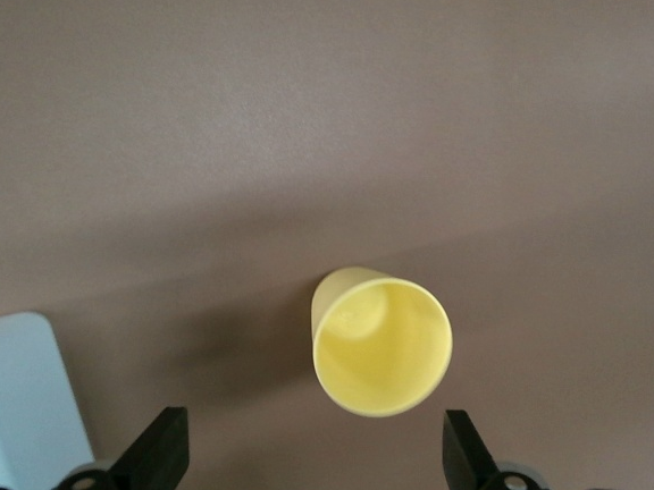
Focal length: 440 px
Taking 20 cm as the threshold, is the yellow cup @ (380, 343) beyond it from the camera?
yes
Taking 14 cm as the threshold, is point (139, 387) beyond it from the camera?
yes
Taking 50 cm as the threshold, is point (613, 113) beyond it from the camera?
no
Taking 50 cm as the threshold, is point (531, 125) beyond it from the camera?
no
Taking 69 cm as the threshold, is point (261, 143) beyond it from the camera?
no
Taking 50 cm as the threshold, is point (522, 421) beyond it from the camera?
no
